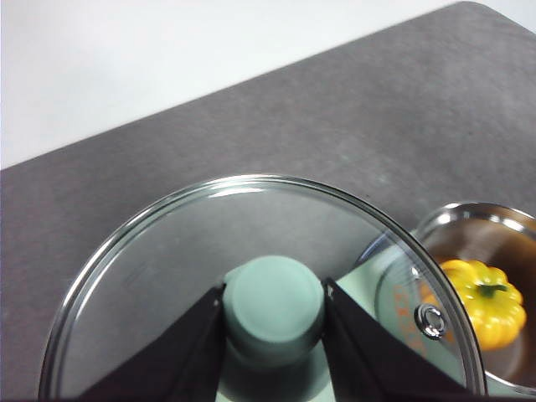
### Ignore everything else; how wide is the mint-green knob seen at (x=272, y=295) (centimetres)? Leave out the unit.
2.7

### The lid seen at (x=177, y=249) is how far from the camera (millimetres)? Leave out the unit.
165

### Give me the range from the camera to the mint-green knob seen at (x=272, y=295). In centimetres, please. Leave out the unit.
10.8

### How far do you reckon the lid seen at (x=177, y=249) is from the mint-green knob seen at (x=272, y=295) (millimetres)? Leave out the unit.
71

